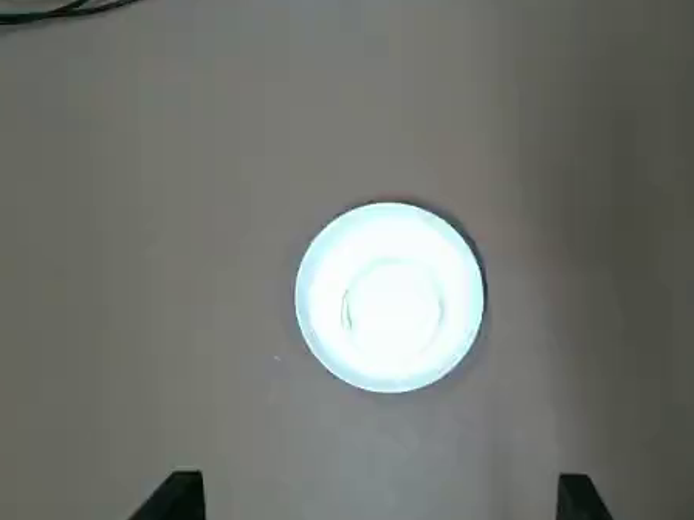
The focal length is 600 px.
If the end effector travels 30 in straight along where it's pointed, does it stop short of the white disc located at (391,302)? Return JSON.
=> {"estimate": false}
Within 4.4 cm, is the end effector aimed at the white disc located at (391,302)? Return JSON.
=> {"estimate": true}
